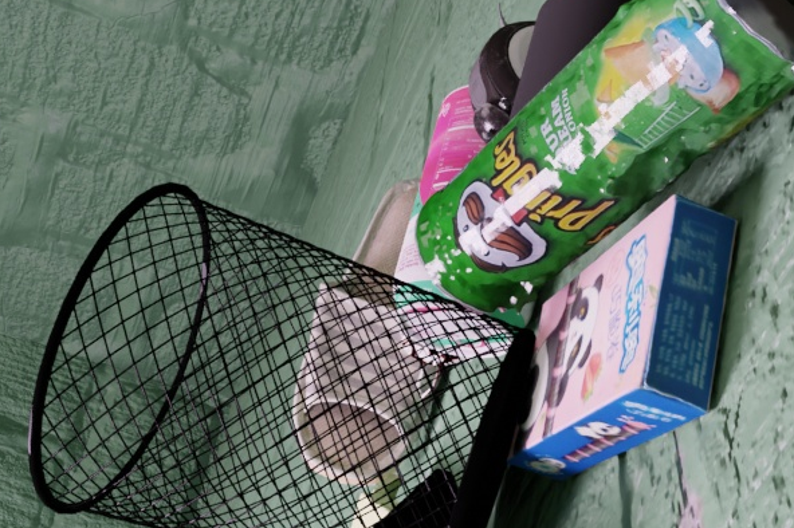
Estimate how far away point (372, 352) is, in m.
0.938
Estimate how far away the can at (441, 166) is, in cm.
78.3
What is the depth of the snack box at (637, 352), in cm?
54.9
